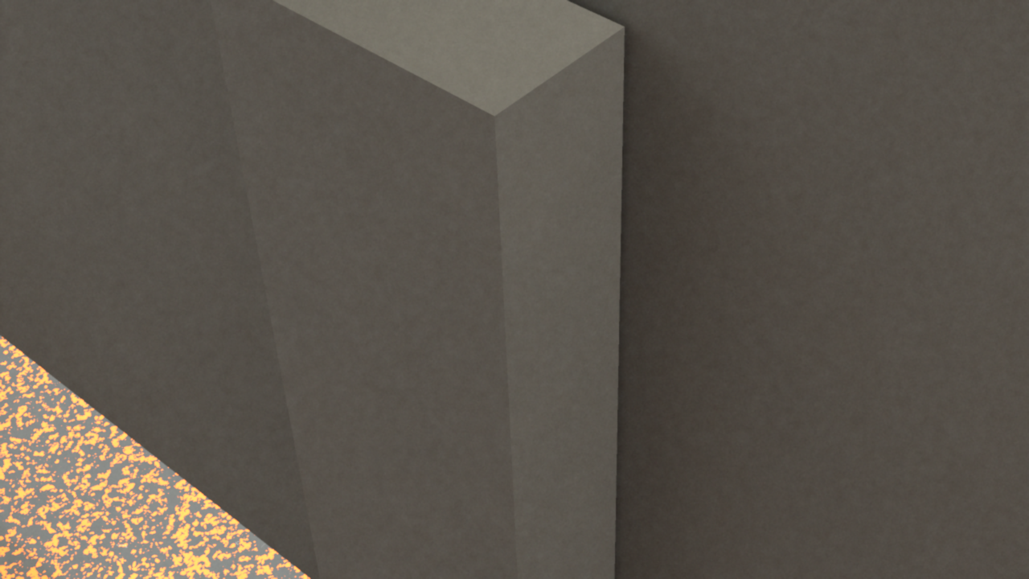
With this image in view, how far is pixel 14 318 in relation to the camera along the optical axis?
1.468 ft

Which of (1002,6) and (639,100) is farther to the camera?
(639,100)

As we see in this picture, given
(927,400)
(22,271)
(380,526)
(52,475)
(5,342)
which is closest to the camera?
(927,400)

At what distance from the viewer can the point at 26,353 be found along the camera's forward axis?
457 mm

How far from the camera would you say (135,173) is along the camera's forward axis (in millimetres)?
339

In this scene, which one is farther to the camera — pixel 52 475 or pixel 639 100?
pixel 52 475

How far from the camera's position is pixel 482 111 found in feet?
0.64

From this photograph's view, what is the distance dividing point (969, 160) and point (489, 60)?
0.06 meters

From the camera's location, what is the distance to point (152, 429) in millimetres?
418

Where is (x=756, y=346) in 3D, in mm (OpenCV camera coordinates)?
(34, 8, 226)

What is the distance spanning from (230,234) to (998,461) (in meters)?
0.17

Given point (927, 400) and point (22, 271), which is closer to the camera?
point (927, 400)

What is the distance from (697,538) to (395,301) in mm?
68

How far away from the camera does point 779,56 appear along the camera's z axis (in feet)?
0.63

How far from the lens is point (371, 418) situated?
0.860ft

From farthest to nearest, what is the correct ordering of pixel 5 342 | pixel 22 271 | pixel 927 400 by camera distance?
pixel 5 342
pixel 22 271
pixel 927 400

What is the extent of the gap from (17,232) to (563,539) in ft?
0.68

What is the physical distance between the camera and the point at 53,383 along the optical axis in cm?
55.4

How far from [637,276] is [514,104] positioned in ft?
0.16

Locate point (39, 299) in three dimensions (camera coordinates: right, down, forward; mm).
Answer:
(-127, 3, 424)

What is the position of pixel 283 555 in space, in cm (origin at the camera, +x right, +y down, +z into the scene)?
(-5.8, 6.7, 40.1)

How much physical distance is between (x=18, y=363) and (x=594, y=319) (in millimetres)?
376

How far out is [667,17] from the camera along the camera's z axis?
20.3 cm
